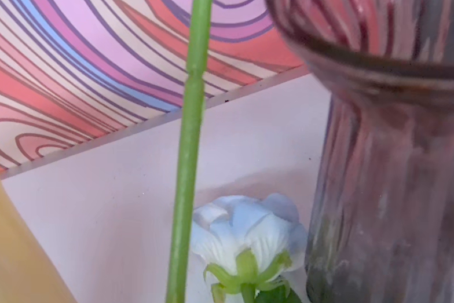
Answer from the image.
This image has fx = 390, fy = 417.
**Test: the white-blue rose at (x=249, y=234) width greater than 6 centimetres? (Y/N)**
Y

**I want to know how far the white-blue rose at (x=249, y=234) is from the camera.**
25 centimetres

